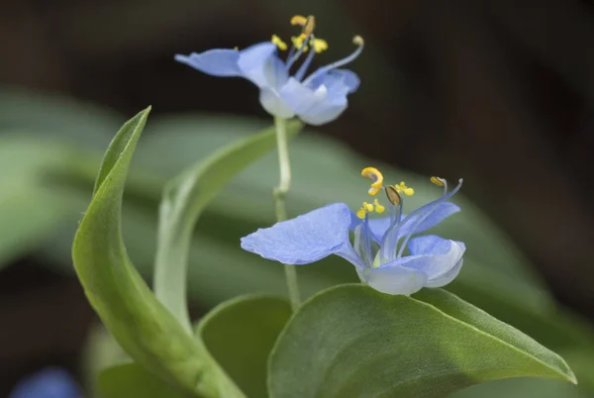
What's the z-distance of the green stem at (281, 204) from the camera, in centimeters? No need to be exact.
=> Looks like 12 cm.
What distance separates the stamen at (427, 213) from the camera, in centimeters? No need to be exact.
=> It's about 11 cm away.
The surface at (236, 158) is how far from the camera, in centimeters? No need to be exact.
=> I'd say 13 cm.
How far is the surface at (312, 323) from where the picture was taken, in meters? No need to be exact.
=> The camera is 0.11 m from the surface at (312, 323).
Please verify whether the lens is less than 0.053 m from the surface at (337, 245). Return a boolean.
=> false
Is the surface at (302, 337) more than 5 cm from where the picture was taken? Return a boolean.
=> true
